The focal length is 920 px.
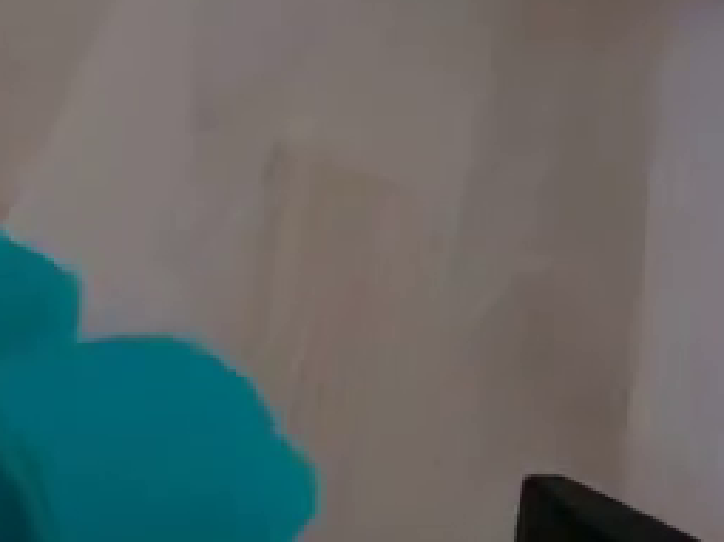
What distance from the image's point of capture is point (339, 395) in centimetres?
17.4

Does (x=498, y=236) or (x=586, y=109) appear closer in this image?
(x=498, y=236)

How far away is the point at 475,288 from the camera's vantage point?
0.20 metres

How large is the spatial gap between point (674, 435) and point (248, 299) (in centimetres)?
9.2

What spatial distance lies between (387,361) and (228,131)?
0.06m

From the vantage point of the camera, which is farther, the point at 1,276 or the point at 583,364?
the point at 583,364

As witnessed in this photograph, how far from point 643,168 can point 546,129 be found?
2.5 centimetres

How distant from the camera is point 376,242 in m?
0.20

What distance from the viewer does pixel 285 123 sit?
7.94 inches

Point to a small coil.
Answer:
(89, 512)

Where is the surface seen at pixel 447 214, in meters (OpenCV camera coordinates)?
(0.017, -0.012, 0.206)

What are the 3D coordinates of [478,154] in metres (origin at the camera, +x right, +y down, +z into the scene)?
(0.024, -0.025, 0.219)

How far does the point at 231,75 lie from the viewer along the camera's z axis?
20.3cm

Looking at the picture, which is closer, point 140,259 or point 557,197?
point 140,259

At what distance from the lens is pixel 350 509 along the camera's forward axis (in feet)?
0.54

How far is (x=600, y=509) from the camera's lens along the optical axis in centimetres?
10.0

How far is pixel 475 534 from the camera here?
0.17 metres

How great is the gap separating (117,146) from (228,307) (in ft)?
0.13
